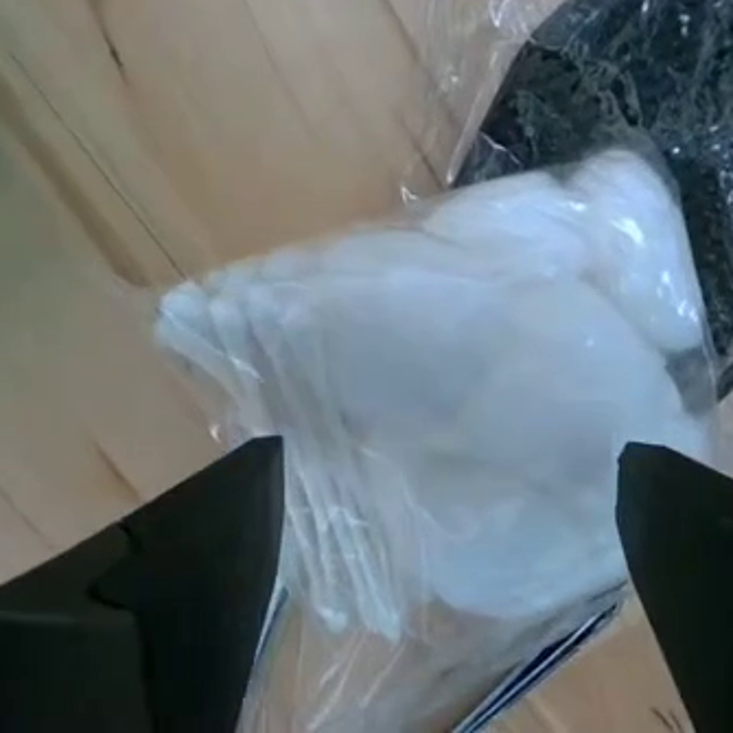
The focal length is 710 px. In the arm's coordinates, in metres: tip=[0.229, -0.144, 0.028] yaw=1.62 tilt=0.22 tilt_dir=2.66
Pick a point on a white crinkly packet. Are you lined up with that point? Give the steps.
White crinkly packet: at (447, 419)
Going straight down, the gripper lands at: (443, 450)
Error right in the image ≈ 0.000 m
Error up in the image ≈ 0.006 m
Image right, in the arm's axes = (cos(yaw), sin(yaw)) = (cos(1.62), sin(1.62)) = (-0.049, 0.999)
Image up, in the arm's axes = (-sin(yaw), cos(yaw)) = (-0.999, -0.049)
Move = error right × image right + error up × image up = 0.000 × (-0.049, 0.999) + 0.006 × (-0.999, -0.049) = (-0.006, 0.000) m
Goal = tip + move = (0.229, -0.144) + (-0.006, 0.000) = (0.223, -0.144) m
Length of the move = √((-0.006)² + 0.000²) = 0.006 m
Lined up (within 0.02 m)? 0.006 < 0.02, so yes
